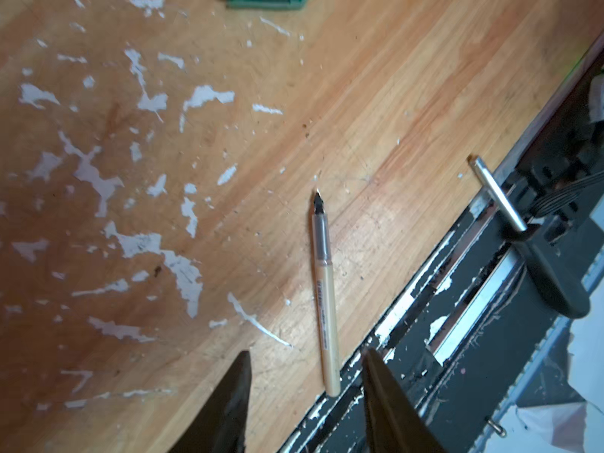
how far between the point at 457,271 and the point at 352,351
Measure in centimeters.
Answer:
9.7
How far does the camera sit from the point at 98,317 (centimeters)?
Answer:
15.0
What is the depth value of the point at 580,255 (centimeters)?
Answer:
20.8
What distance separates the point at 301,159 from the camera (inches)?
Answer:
6.6
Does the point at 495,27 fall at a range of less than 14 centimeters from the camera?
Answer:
no
